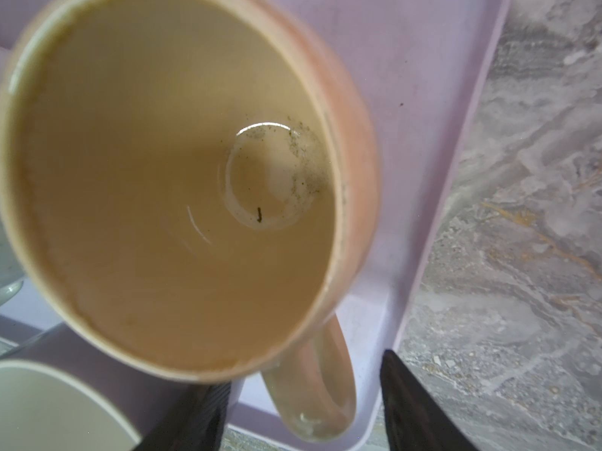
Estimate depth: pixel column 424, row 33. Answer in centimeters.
about 11.3 centimeters
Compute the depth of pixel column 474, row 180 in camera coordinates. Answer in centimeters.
about 12.5 centimeters
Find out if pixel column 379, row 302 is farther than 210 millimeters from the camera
no
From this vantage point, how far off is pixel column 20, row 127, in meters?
about 0.059 meters
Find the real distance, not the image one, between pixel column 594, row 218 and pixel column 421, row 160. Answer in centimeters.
about 8.4 centimeters
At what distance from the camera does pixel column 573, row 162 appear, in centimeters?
about 11.6 centimeters
